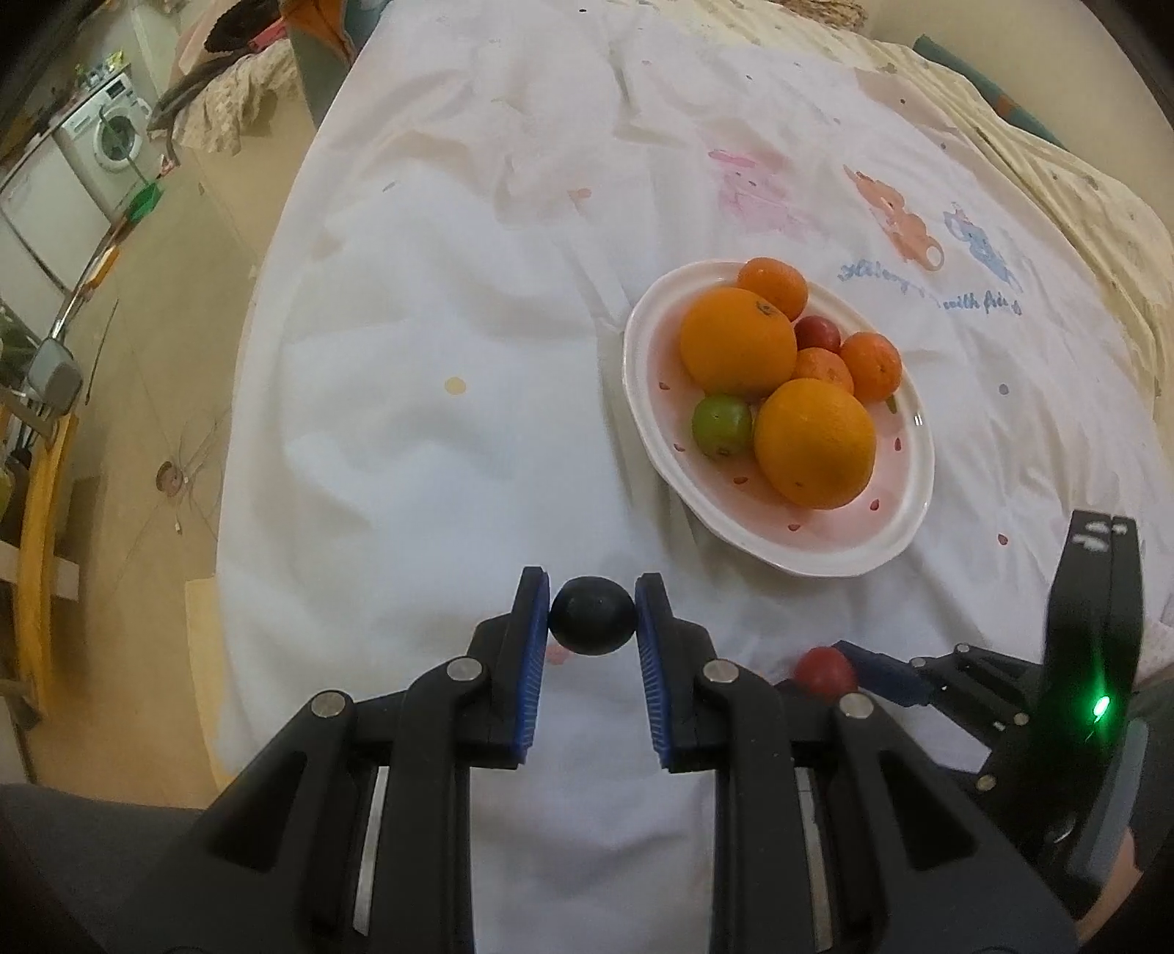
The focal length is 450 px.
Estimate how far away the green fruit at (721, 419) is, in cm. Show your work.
Actual span ≈ 3.0 cm
Opposite edges: (721, 395), (721, 456)
Apparent span = 456 − 395 = 61 px
Distance from the camera = focal length × actual span ÷ apparent span = 450 × 3.0 ÷ 61 = 22.1 cm
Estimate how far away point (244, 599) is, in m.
0.178
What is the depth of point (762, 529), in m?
0.205
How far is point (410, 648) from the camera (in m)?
0.153
